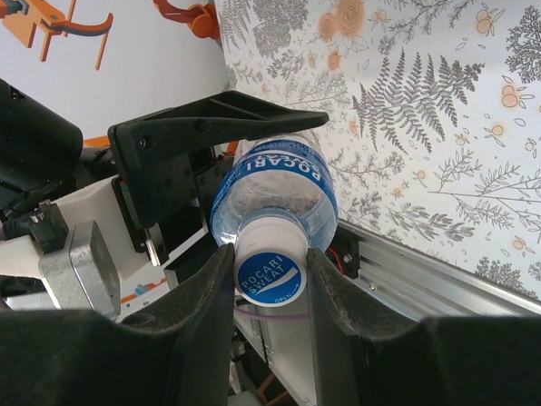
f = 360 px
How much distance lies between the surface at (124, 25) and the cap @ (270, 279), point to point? approx. 691 mm
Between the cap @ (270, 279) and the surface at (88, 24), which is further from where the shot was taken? the surface at (88, 24)
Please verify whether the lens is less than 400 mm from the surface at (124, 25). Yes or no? no
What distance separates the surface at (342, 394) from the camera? approx. 76 mm
